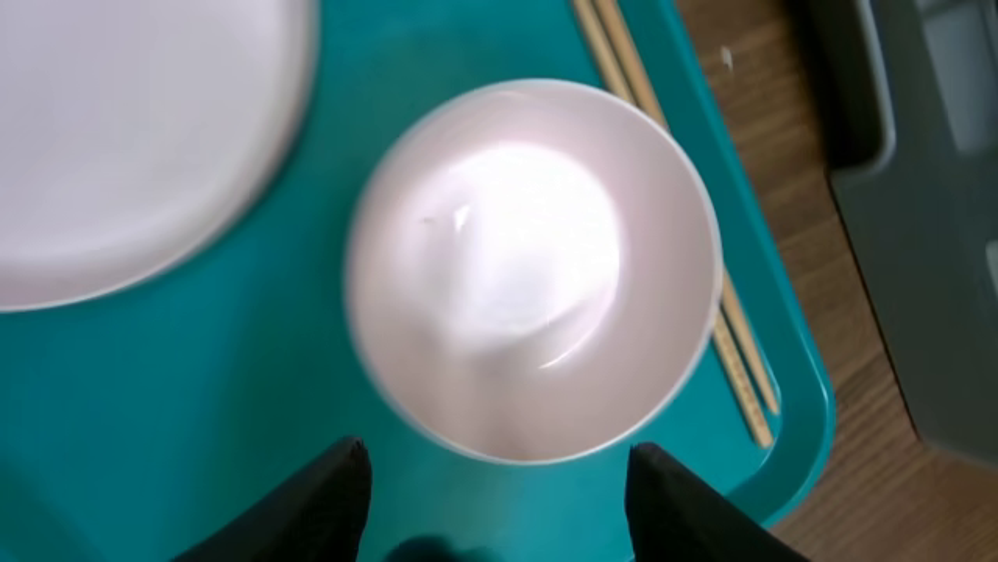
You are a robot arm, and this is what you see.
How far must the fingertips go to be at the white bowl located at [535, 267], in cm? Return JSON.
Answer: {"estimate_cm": 11.5}
